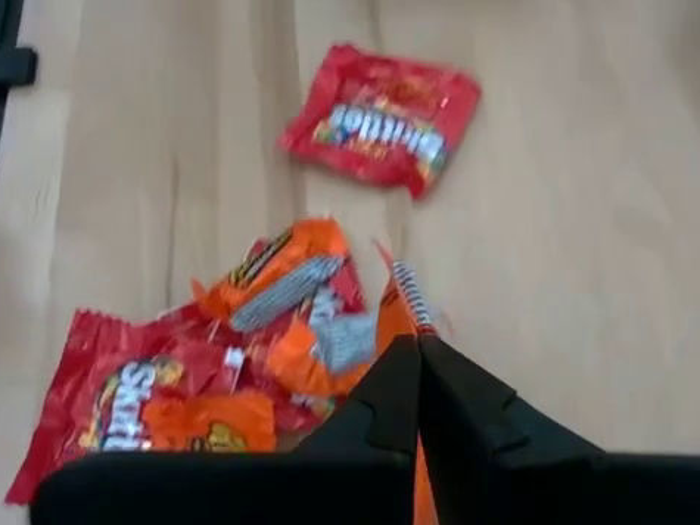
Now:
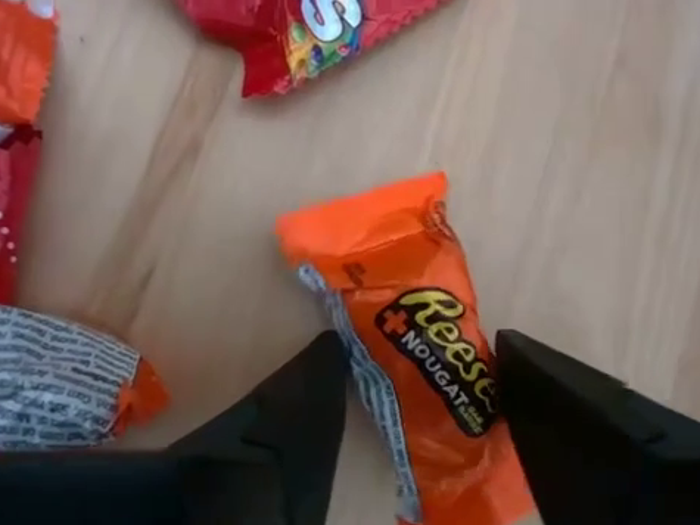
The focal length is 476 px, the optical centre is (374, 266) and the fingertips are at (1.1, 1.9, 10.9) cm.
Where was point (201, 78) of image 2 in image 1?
[393, 203]
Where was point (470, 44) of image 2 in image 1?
[498, 125]
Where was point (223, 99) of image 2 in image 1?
[406, 207]
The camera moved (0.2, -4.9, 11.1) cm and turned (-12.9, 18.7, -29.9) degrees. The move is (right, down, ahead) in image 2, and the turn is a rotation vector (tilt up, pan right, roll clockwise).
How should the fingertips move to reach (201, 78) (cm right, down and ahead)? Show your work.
Match in image 1: (393, 203)
Lens distortion: small
Corrected for the turn = (393, 203) rotated by (12.9, -18.7, 29.9) degrees = (299, 67)
Shift in x = 299 - 201 = 98 px
Pixels from centre = 299 - 374 = -75 px
Depth = (focal length × move right - pixels from centre × move ahead) / shift = (476 × 0.2 - (-75) × 11.1) / 98 = (95.2 - (-832.5)) / 98 = 927.7 / 98 = 9.5 cm
Right of the camera = (x - centre x) × depth / focal length = (201 - 374) × 9.5 / 476 = -3.5 cm
Down from the camera = (y - centre y) × depth / focal length = (78 - 266) × 9.5 / 476 = -3.8 cm
From the fingertips = (right, down, depth) - fingertips = (-3.5, -3.8, 9.5) - (1.1, 1.9, 10.9) = (-4.6, -5.7, -1.4) cm
Between the fingers? no
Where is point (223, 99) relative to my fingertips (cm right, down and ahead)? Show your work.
Match in image 1: (406, 207)
Lens distortion: small
Corrected for the turn = (406, 207) rotated by (12.9, -18.7, 29.9) degrees = (309, 79)
Shift in x = 309 - 223 = 86 px
Pixels from centre = 309 - 374 = -65 px
Depth = (focal length × move right - pixels from centre × move ahead) / shift = (476 × 0.2 - (-65) × 11.1) / 86 = (95.2 - (-721.5)) / 86 = 816.7 / 86 = 9.5 cm
Right of the camera = (x - centre x) × depth / focal length = (223 - 374) × 9.5 / 476 = -3.0 cm
Down from the camera = (y - centre y) × depth / focal length = (99 - 266) × 9.5 / 476 = -3.3 cm
From the fingertips = (right, down, depth) - fingertips = (-3.0, -3.3, 9.5) - (1.1, 1.9, 10.9) = (-4.1, -5.2, -1.4) cm
Between the fingers? no
